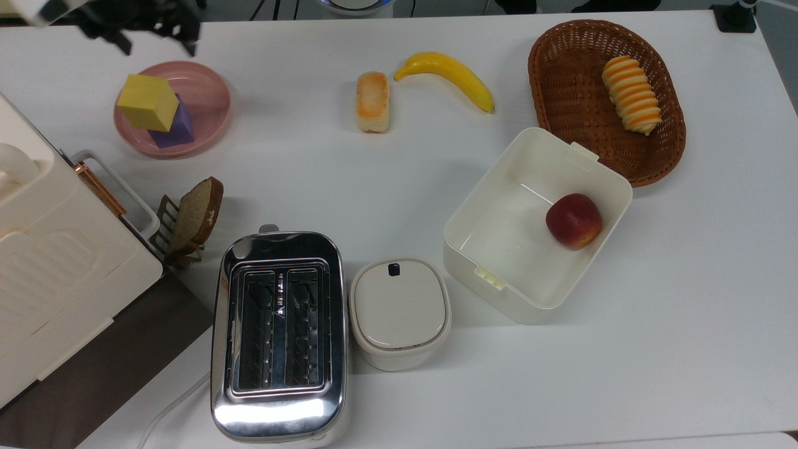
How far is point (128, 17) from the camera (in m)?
0.646
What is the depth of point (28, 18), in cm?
56.9
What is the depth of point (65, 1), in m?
0.578
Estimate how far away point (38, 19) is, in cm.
57.5
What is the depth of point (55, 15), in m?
0.584
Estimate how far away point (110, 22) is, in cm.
64.3
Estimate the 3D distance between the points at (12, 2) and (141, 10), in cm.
12.8
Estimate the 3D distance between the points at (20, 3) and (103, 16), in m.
0.083
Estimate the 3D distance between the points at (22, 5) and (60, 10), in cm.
3.4
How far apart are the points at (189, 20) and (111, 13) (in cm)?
9.5
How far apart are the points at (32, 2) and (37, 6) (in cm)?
0.7
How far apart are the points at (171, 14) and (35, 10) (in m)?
0.144
